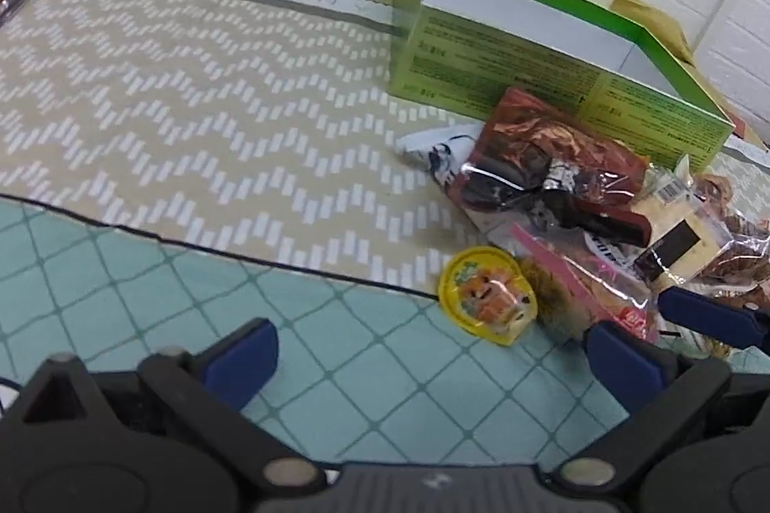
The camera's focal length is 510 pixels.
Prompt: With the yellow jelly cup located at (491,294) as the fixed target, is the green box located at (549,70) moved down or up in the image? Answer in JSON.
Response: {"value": "down"}

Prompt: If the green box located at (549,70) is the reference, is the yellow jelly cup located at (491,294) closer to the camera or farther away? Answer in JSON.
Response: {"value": "closer"}

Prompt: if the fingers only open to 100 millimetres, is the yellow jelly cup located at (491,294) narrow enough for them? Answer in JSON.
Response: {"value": true}

